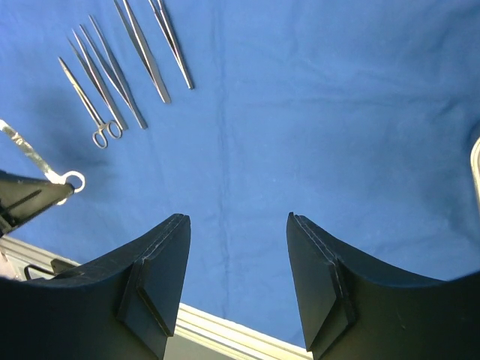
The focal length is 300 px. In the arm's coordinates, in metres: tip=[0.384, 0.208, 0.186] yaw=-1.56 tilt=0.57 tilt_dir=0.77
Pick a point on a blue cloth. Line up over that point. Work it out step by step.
Blue cloth: pixel (331, 112)
Spot straight below the gripper: (306, 126)
Gap right in the picture ≈ 0.022 m
Gap up in the picture ≈ 0.017 m
Picture right, in the arm's axes = (cos(yaw), sin(yaw)) = (cos(-1.56), sin(-1.56)) = (0.011, -1.000)
Picture up, in the arm's axes = (-sin(yaw), cos(yaw)) = (1.000, 0.011)
Move = gap right · picture right + gap up · picture up = 0.022 · (0.011, -1.000) + 0.017 · (1.000, 0.011) = (0.017, -0.022) m
New position = tip + move = (0.384, 0.208) + (0.017, -0.022) = (0.401, 0.186) m
Distance to move = √(0.017² + (-0.022)²) = 0.028 m
Lined up before moving (within 0.02 m)? 0.028 ≥ 0.02, so no
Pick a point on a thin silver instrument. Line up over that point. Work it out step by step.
Thin silver instrument: pixel (133, 30)
Spot straight below the gripper: (306, 126)
Gap right in the picture ≈ -0.195 m
Gap up in the picture ≈ 0.084 m
Picture right, in the arm's axes = (cos(yaw), sin(yaw)) = (cos(-1.56), sin(-1.56)) = (0.011, -1.000)
Picture up, in the arm's axes = (-sin(yaw), cos(yaw)) = (1.000, 0.011)
Move = gap right · picture right + gap up · picture up = -0.195 · (0.011, -1.000) + 0.084 · (1.000, 0.011) = (0.082, 0.196) m
New position = tip + move = (0.384, 0.208) + (0.082, 0.196) = (0.466, 0.404) m
Distance to move = √(0.082² + 0.196²) = 0.212 m
Lined up before moving (within 0.02 m)? 0.212 ≥ 0.02, so no
